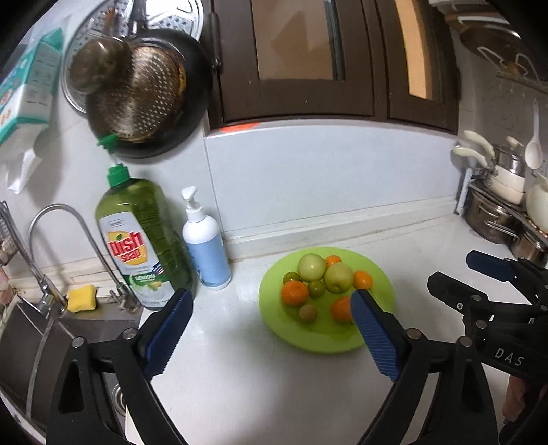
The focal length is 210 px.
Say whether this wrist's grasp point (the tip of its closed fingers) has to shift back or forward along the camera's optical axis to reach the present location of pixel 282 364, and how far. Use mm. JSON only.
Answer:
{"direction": "forward", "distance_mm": 110}

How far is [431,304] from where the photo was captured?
0.274m

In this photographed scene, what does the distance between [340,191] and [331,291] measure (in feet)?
0.671

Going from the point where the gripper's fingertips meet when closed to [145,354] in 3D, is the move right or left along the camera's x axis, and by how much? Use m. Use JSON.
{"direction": "left", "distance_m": 0.049}

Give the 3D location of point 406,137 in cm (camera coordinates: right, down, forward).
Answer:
(30.0, -21.1, 36.4)

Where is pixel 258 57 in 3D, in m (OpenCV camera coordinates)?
(-0.026, -0.348, 0.311)

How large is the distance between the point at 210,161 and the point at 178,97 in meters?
0.126

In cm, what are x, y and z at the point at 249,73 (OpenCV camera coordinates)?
(-4.1, -30.2, 31.4)

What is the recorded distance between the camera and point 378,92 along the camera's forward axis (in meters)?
0.363

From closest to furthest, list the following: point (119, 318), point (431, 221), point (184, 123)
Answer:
point (184, 123) → point (119, 318) → point (431, 221)

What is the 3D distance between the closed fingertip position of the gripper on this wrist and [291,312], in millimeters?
195

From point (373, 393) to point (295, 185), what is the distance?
14.34 inches

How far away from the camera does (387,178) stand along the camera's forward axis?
0.413 metres

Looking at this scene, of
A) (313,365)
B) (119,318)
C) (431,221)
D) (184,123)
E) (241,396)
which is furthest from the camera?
(431,221)

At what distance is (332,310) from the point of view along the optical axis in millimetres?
275

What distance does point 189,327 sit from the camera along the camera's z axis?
29.8 centimetres

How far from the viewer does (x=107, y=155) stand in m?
0.272

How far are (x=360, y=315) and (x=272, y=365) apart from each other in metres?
0.203

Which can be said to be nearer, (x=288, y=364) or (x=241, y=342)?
(x=288, y=364)

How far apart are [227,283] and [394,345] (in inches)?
13.18

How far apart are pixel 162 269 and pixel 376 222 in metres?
0.454

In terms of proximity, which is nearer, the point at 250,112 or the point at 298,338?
the point at 298,338

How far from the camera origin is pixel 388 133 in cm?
35.4

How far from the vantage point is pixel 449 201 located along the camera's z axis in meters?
0.483

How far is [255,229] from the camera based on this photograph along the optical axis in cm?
42.0

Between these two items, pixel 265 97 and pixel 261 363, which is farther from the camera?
pixel 265 97

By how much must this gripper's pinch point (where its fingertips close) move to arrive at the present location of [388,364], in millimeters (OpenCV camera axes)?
(46, 17, -70)
